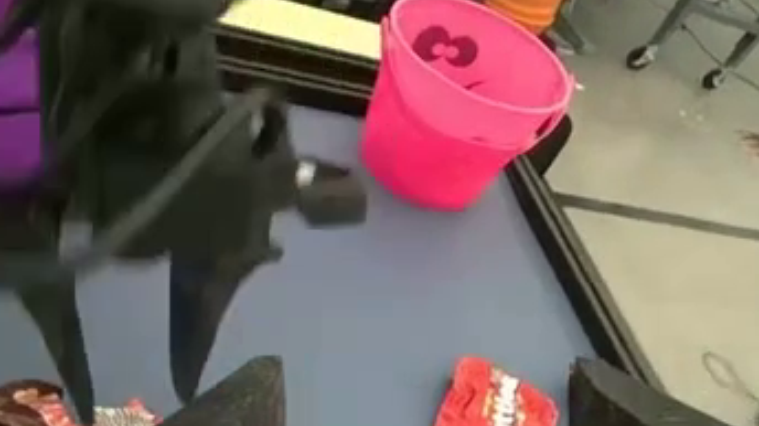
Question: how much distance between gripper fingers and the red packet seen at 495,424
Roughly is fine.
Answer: approx 0.33 m

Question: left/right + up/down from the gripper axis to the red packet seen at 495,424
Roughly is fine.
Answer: right: 0.07 m / down: 0.18 m

